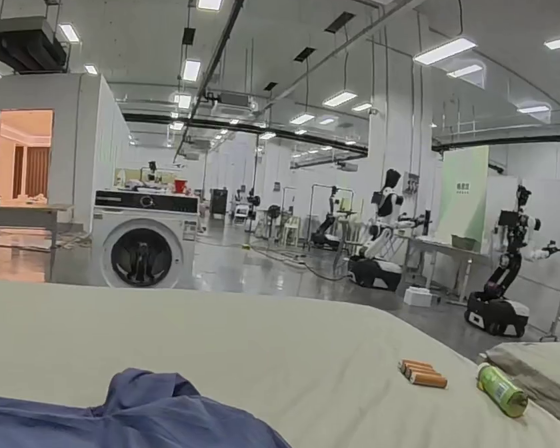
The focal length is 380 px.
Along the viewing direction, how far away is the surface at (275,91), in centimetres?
About 918.1 cm.
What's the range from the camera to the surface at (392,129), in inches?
About 280.9 in.
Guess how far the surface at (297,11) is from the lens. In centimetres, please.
About 764.9 cm.
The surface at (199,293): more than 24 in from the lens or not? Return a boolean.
True
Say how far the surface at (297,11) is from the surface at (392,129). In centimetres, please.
About 318.7 cm.
